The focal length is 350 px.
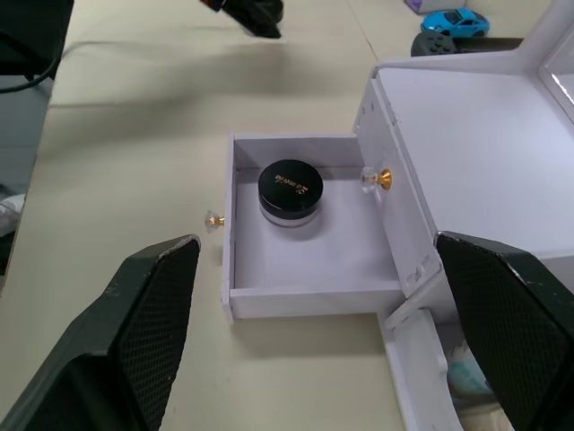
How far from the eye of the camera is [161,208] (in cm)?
31.5

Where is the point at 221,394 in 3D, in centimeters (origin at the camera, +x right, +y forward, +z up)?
(-4.7, 24.2, -12.6)

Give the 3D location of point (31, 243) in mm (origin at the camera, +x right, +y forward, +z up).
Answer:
(-214, 289, -26)

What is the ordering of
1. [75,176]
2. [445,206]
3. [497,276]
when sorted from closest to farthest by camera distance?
[497,276]
[445,206]
[75,176]

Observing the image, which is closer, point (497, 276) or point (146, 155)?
point (497, 276)

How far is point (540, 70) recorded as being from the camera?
269 mm

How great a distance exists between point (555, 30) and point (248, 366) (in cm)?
32.0

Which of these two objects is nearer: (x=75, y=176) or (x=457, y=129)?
(x=457, y=129)

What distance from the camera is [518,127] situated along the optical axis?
237 millimetres

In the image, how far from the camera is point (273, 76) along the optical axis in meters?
0.425

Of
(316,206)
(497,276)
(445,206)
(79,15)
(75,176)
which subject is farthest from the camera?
(79,15)

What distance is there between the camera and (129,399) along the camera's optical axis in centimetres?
6.2

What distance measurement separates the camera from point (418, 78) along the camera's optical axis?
10.02 inches

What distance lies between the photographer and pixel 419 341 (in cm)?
22.2

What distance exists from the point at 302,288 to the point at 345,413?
9.5cm

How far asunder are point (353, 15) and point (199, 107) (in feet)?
0.969

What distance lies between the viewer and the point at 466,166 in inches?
8.37

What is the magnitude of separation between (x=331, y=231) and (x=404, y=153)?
10.9 cm

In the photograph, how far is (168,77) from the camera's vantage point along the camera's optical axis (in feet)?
1.345

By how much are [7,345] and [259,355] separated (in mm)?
179

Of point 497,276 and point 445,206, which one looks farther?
point 445,206

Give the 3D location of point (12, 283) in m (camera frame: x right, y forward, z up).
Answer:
(-0.216, 0.271, -0.055)

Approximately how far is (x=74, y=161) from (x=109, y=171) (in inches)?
1.52
